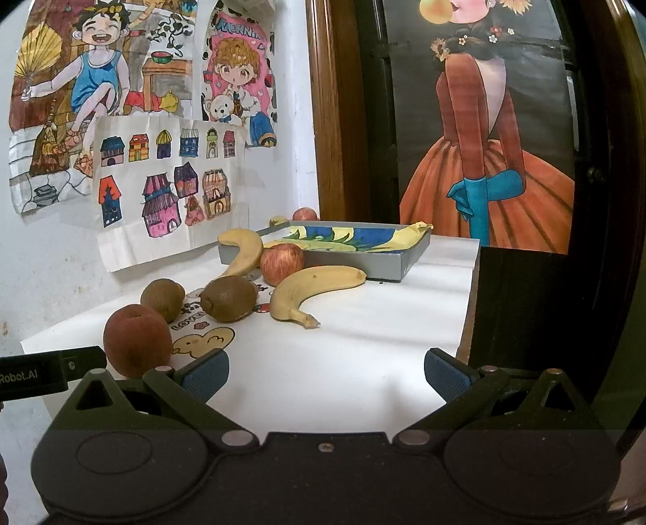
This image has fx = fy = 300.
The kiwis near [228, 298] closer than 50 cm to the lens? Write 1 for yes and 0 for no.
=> 1
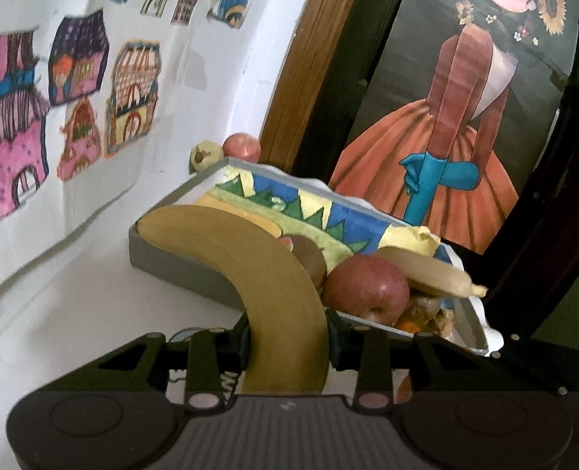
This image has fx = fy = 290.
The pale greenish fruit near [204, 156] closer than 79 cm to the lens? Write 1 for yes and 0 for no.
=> 1
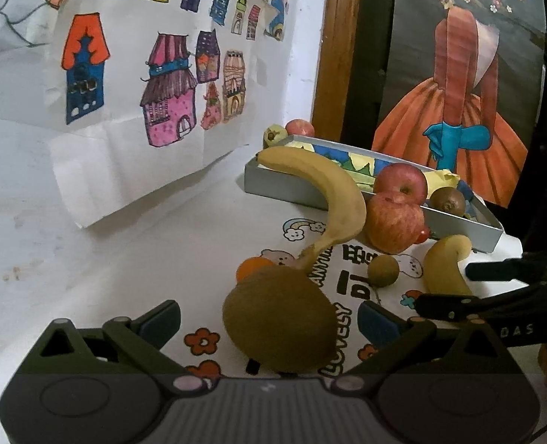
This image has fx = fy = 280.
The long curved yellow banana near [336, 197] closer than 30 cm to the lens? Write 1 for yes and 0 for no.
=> 1
